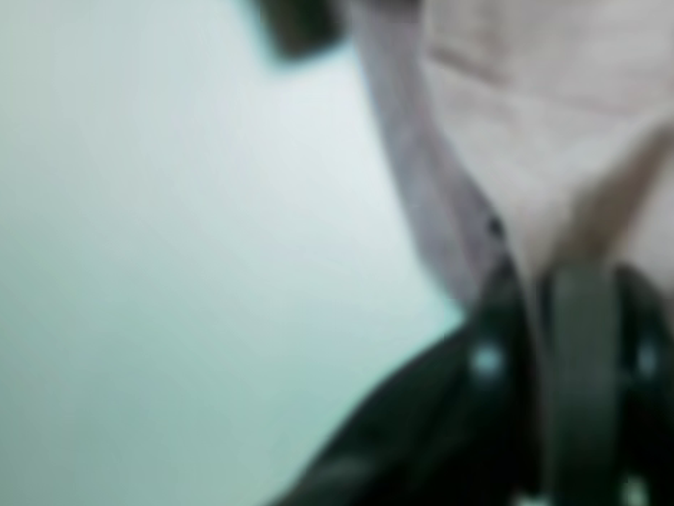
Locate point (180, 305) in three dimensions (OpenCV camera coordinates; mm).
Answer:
(-39, 15, 227)

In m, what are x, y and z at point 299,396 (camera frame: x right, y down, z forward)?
(-0.009, 0.038, 0.212)

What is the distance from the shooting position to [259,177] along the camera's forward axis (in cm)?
22.9

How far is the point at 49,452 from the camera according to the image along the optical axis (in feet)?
0.747

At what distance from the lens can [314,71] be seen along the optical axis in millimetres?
231

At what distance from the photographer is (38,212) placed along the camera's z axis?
9.63 inches

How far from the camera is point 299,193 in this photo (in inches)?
8.85

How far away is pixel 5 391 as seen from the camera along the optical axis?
0.235 meters

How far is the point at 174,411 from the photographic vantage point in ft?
0.723

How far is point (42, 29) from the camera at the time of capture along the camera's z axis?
0.845 ft

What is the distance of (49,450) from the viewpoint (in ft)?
0.748

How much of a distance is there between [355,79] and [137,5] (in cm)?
6.7

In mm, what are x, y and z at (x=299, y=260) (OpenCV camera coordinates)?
(-8, 3, 221)
